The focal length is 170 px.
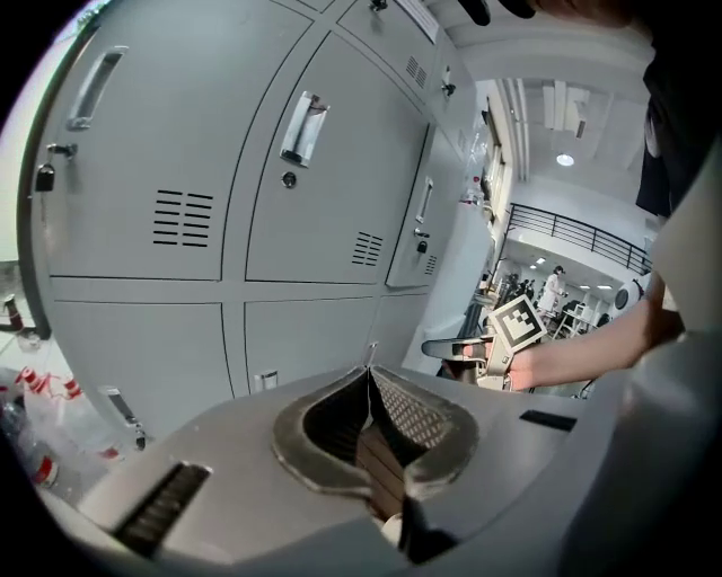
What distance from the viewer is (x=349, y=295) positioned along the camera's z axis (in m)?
0.340

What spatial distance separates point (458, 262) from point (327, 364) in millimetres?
558

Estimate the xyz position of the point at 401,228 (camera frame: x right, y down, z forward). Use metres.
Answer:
(0.087, -0.131, 0.373)

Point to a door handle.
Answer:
(302,127)

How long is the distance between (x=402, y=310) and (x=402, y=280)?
0.427 feet

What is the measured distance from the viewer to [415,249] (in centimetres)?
41.5

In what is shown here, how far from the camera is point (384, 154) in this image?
266 millimetres

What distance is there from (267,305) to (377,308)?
258 millimetres

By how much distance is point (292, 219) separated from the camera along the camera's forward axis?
0.215 m

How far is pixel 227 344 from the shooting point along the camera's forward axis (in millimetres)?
207

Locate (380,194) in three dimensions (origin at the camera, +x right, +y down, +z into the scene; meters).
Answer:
(0.033, -0.172, 0.298)

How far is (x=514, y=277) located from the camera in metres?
3.764

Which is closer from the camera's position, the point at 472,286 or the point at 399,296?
the point at 399,296

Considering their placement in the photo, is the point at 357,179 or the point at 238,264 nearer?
the point at 238,264

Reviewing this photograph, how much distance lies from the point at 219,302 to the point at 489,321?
36.9 cm

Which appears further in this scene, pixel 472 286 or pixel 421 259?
pixel 472 286

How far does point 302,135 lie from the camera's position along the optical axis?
0.574 ft

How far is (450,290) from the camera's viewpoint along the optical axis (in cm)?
62.9
